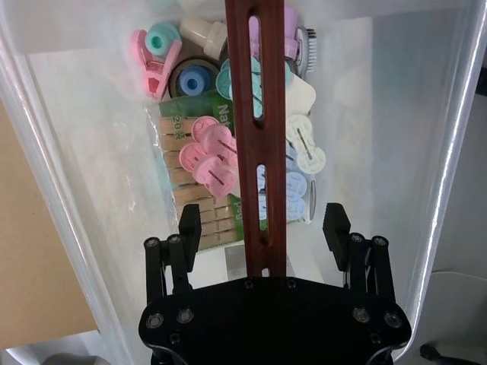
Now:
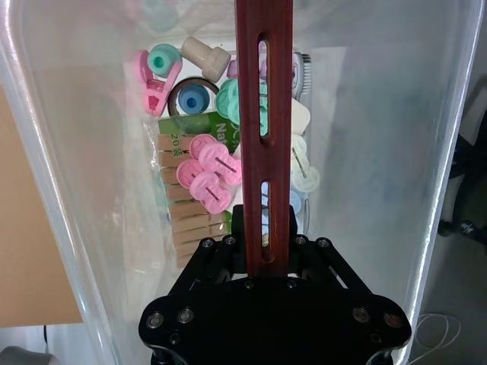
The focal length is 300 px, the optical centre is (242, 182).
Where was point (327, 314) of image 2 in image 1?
on the gripper
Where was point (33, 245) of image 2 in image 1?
[18, 266]
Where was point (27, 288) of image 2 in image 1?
[35, 311]
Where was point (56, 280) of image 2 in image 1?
[61, 298]
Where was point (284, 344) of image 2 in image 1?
on the gripper
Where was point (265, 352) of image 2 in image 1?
on the gripper
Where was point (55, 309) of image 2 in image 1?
[74, 326]
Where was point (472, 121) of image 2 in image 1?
out of view
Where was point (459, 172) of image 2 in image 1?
out of view
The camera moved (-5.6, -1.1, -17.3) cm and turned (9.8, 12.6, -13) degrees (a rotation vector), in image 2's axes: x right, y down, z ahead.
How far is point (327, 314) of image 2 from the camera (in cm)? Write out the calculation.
In image 1: it moves with the camera, so can't triangulate
Depth by eye ≈ 11.0 cm
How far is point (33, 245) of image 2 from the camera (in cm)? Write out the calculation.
In image 1: (18, 266)
Lens distortion: small
Corrected for the turn = (18, 266) rotated by (-9.8, -12.6, 13) degrees = (-152, 273)
Shift in x = -152 − 33 = -185 px
Pixels from centre = -152 − 242 = -394 px
Depth = (focal length × move right − pixels from centre × move ahead) ÷ shift = (300 × (-5.6) − (-394) × (-17.3)) ÷ (-185) = (-1680 − 6816.2) ÷ (-185) = -8496.2 ÷ (-185) = 45.9 cm
